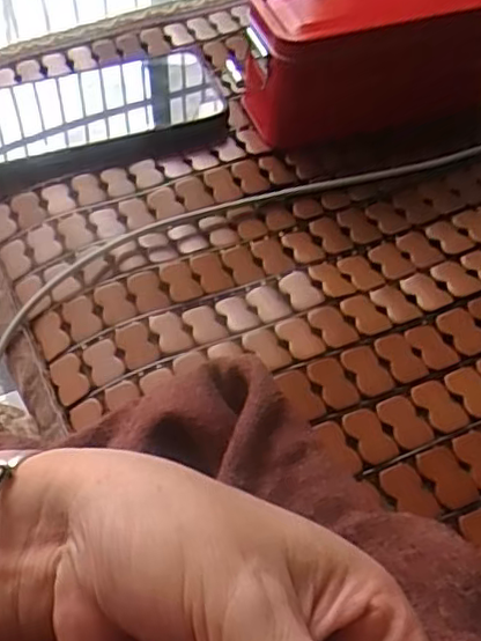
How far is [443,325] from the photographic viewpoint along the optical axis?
1.130ft

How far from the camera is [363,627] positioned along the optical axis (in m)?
0.161

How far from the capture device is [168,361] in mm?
325

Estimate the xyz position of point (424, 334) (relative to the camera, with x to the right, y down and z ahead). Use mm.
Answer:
(87, 8, 341)

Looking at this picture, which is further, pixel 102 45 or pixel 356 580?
pixel 102 45

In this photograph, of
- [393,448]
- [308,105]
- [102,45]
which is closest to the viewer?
[393,448]

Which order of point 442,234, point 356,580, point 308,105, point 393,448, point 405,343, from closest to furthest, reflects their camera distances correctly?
point 356,580 → point 393,448 → point 405,343 → point 442,234 → point 308,105

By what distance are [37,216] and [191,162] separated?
0.316 ft

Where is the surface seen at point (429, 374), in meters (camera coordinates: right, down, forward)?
(0.085, 0.025, 0.325)

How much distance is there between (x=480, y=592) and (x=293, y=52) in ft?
0.965

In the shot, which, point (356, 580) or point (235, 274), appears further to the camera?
point (235, 274)

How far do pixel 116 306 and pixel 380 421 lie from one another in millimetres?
140

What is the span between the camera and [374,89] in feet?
1.494

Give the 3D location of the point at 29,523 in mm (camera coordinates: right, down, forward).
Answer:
(-57, 55, 180)

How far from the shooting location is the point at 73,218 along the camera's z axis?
39.2cm

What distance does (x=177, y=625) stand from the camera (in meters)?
0.147

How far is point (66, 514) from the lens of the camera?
17.6 centimetres

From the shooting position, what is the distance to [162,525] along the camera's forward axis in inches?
6.24

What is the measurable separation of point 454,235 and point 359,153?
77 millimetres

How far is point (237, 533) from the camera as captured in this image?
160 mm

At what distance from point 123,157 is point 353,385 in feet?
0.664

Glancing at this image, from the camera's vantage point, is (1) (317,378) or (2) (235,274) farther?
(2) (235,274)

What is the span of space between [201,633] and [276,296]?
9.15 inches
